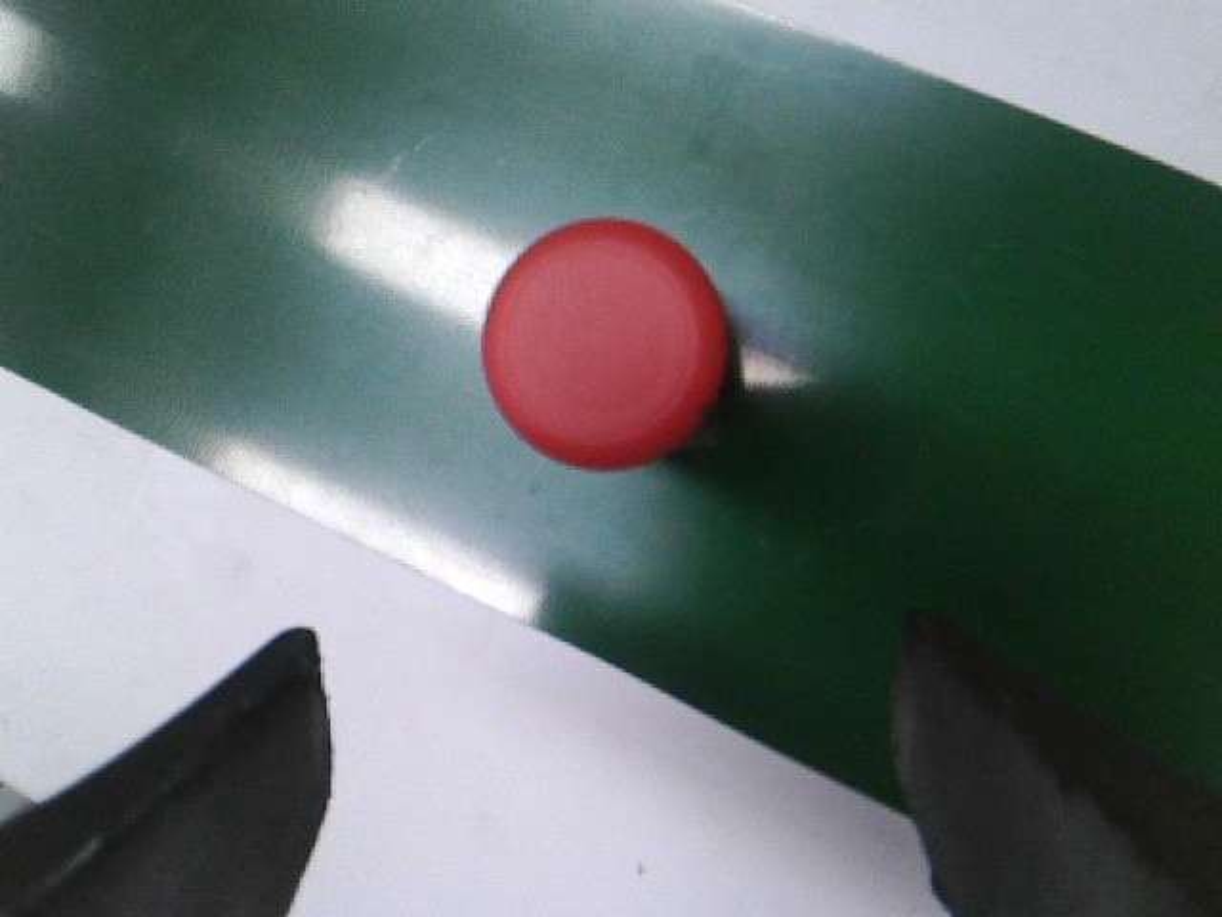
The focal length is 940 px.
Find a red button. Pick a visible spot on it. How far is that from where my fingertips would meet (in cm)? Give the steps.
Where the fingertips would meet: at (629, 694), depth ≈ 11.7 cm
Red button: at (604, 333), depth ≈ 11.7 cm
Forward = object depth - fingertip depth = 11.7 - 11.7 = 0.0 cm
Right of the fingertips ≈ -0.3 cm
Down from the fingertips ≈ -4.5 cm
Distance = √(forward² + right² + down²) = √(0.0² + (-0.3)² + (-4.5)²) = 4.5 cm
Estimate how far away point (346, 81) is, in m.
0.226
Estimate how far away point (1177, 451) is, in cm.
20.1
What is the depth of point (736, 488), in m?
0.215
